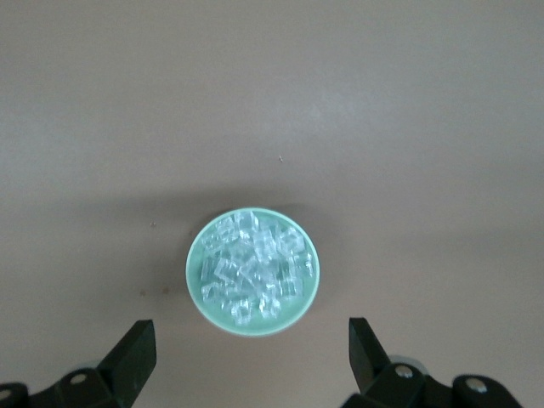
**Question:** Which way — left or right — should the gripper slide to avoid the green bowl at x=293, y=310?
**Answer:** left

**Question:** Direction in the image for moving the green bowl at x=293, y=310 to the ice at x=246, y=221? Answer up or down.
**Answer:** up

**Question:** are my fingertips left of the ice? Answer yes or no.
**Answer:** no

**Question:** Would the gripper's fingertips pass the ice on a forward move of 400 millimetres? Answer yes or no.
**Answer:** yes

